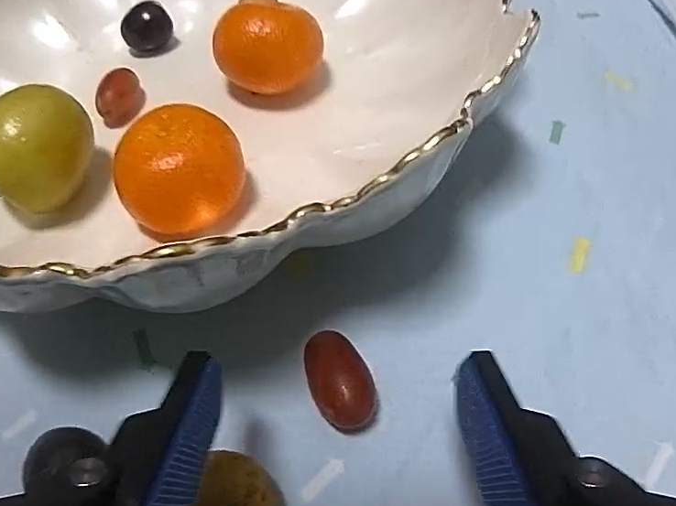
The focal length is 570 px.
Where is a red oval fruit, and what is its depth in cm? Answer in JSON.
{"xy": [342, 388], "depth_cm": 14.4}
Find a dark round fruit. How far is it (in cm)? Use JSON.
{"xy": [148, 25], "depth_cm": 25.3}
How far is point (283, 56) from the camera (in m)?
0.213
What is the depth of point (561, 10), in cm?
28.3
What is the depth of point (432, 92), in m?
0.207
